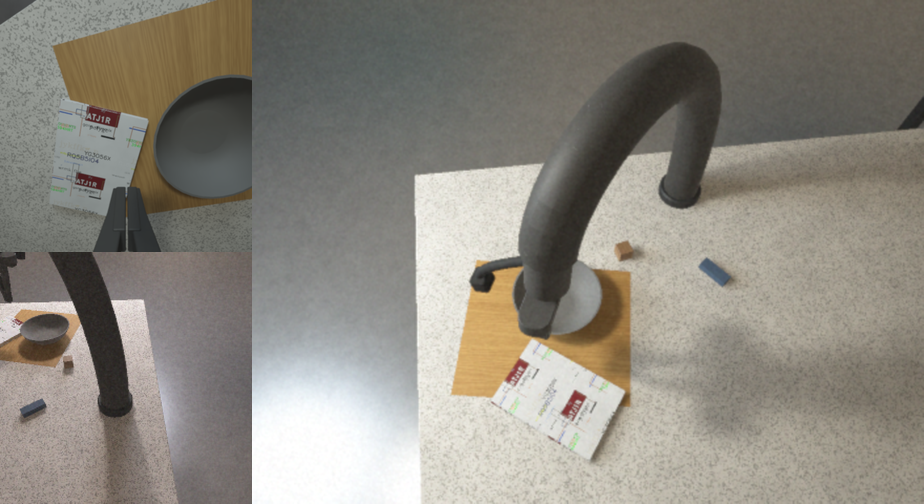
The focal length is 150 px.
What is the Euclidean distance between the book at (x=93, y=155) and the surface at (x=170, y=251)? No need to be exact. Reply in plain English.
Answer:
The distance is about 0.25 m.
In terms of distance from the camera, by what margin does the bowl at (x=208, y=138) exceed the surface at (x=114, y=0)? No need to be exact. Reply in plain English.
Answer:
0.04 m behind.
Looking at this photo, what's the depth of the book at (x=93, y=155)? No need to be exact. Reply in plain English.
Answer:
0.23 m, roughly.
